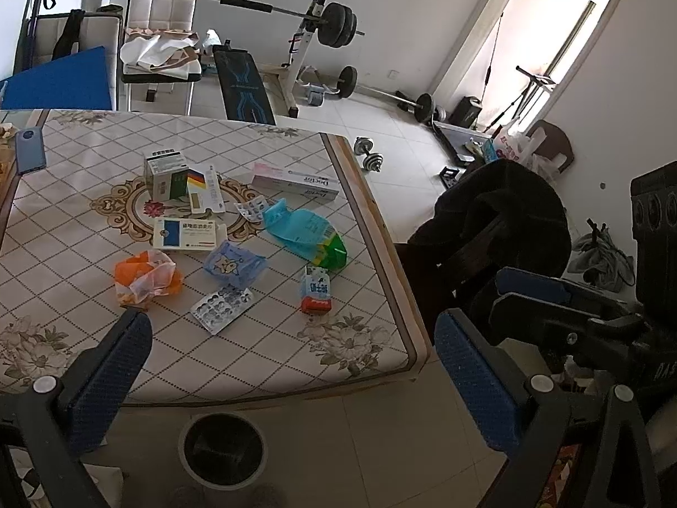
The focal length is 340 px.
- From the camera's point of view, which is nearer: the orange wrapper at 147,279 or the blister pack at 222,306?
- The orange wrapper.
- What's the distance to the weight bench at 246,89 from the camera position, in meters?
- 2.120 m.
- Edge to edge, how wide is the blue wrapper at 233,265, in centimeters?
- 6.9 cm.
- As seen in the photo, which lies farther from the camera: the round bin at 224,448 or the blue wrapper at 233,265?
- The round bin.
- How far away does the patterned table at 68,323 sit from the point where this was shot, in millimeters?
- 451 mm.
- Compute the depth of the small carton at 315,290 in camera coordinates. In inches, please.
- 24.5 in.
